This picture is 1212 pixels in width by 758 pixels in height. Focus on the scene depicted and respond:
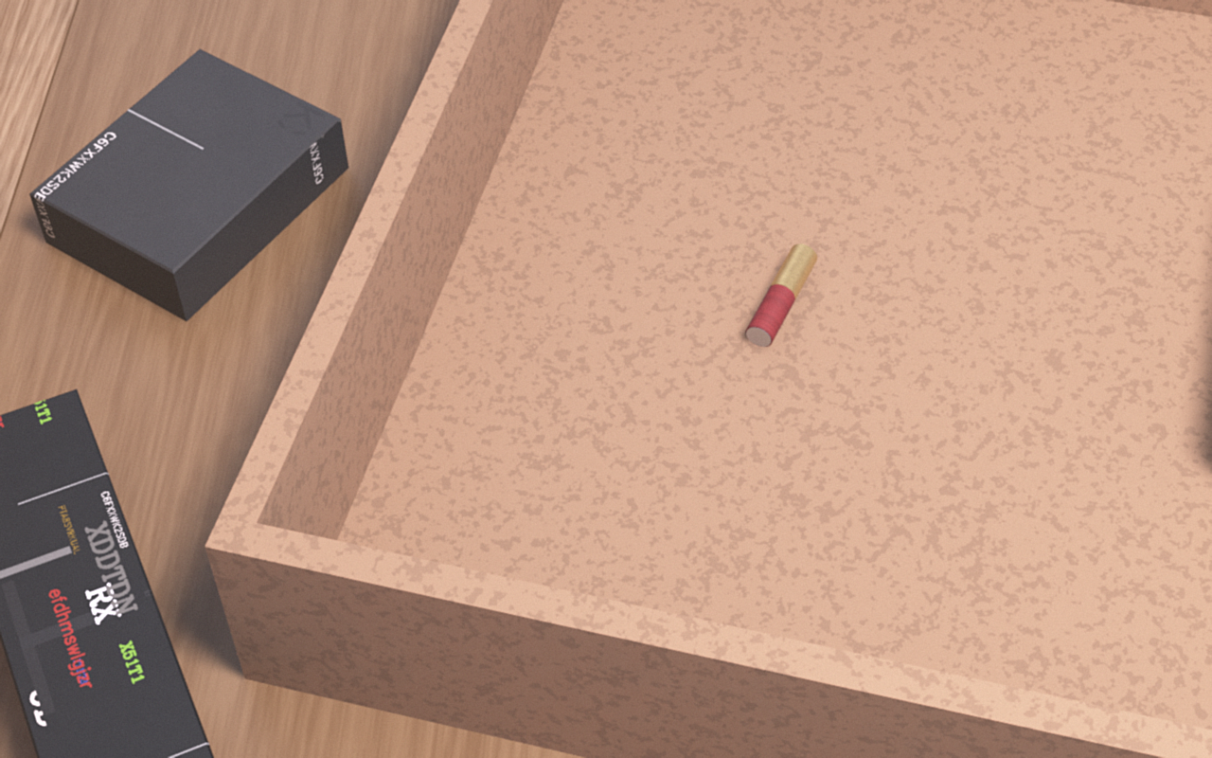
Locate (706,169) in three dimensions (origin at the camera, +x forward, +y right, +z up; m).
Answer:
(0.789, 0.039, 0.081)

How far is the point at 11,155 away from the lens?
5.832ft

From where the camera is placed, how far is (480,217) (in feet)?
2.545

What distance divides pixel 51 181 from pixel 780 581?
30.9 centimetres

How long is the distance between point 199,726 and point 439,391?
6.61 inches

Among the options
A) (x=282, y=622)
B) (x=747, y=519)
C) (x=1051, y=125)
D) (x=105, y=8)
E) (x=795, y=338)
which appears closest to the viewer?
(x=282, y=622)

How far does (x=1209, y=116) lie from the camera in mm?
803

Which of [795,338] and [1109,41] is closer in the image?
[795,338]

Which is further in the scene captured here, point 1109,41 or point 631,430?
point 1109,41

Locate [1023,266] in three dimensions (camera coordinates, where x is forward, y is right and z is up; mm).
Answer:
(755, 154, 41)

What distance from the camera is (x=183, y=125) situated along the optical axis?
77.4 centimetres

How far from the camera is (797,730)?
588mm

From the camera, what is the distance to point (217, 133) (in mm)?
771

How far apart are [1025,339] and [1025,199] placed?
7.0cm

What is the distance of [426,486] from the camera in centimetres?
69.8

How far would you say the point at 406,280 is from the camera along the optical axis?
70.6 cm

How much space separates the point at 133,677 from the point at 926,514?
263mm

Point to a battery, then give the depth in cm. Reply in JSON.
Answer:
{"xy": [781, 295], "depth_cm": 73.5}
